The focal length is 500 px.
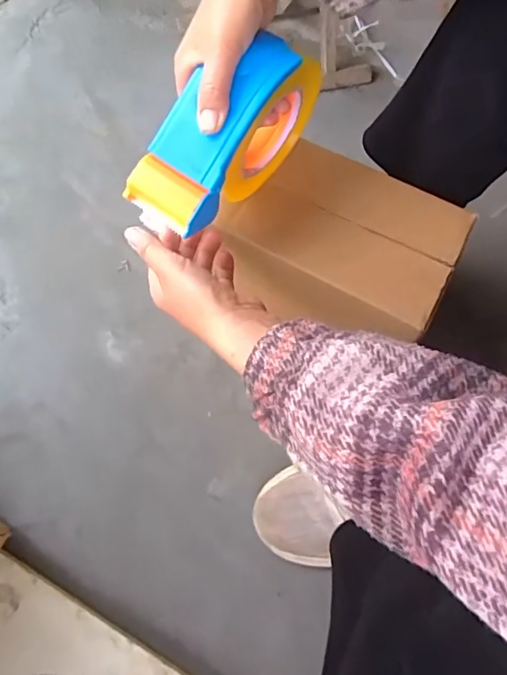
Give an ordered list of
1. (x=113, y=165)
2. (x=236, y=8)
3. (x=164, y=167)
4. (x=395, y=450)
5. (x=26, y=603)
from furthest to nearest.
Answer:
(x=113, y=165)
(x=26, y=603)
(x=164, y=167)
(x=236, y=8)
(x=395, y=450)

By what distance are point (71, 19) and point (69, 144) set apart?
0.27 meters

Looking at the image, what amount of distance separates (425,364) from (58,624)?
467mm

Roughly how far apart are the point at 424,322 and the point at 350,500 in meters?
0.19

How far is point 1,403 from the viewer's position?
0.60 m

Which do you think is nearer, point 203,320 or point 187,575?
point 203,320

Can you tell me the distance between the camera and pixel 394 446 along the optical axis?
10.10 inches

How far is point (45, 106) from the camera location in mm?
735

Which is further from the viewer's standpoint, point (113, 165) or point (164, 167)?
point (113, 165)

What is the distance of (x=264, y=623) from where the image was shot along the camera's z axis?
0.55 metres

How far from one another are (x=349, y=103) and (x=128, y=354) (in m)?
0.52

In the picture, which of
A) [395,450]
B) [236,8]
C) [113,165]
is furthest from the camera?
[113,165]

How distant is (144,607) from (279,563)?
0.14 meters

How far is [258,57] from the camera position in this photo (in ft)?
1.09

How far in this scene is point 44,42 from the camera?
76.9 cm

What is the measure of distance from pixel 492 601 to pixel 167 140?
0.32 metres

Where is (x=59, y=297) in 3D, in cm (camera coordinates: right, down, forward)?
(-25.8, -5.8, 65.4)

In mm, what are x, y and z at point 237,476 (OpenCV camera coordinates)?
(-20, 152, 600)

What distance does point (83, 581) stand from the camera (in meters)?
0.56

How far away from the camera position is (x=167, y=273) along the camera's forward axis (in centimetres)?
35.5

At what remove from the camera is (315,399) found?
0.28 metres

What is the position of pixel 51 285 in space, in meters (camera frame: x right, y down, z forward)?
(-0.271, -0.073, 0.658)

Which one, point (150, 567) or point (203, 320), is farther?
point (150, 567)
